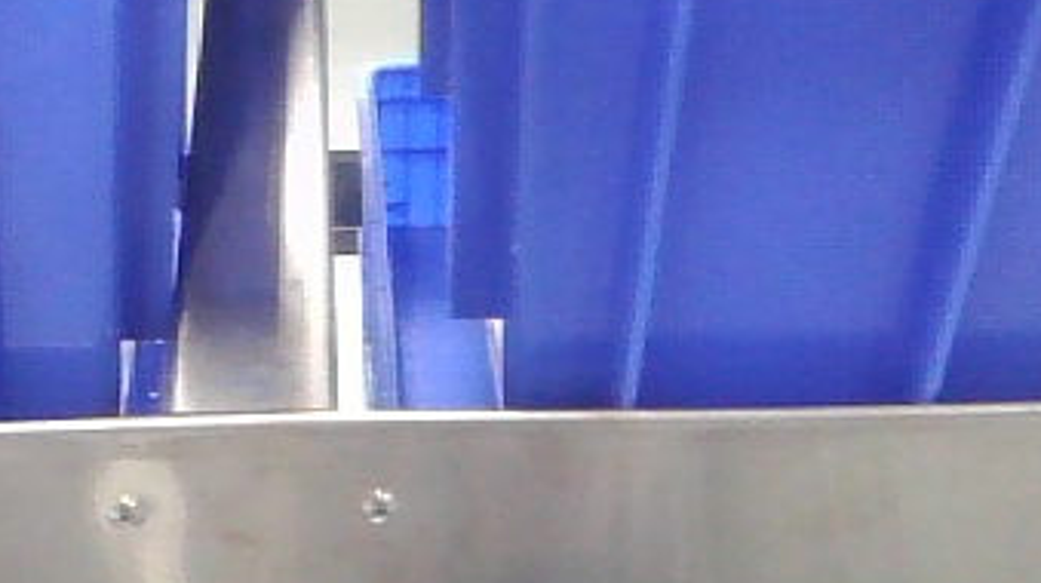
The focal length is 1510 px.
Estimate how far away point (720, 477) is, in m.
0.34
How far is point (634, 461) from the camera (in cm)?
33.7
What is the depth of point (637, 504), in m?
0.34
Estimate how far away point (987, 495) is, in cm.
34.6
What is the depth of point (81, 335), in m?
0.33
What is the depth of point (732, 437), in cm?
33.3
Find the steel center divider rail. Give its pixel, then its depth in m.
(256, 329), 0.358 m
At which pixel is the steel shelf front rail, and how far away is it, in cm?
(204, 566), 35.5 cm
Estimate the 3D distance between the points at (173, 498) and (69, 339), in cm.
4.4
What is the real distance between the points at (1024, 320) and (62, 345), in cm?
21.4
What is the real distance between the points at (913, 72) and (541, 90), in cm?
7.4
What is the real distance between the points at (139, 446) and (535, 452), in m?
0.09
